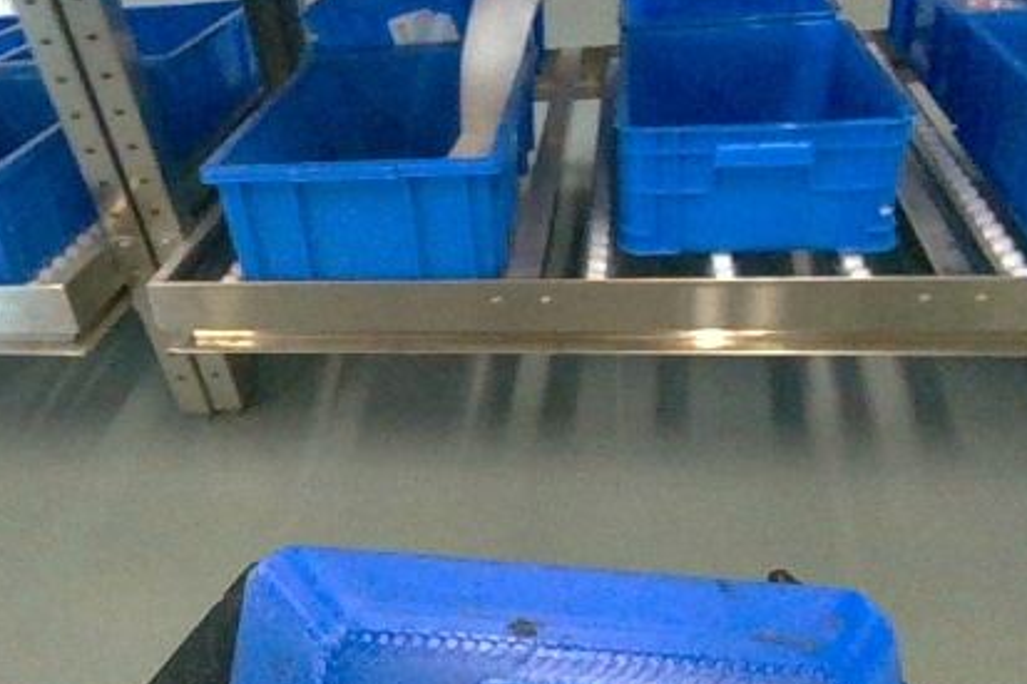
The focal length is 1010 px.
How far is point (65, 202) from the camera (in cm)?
144.7
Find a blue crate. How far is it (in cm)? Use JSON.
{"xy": [784, 105], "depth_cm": 150.2}
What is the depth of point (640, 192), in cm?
118.4
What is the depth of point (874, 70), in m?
1.237
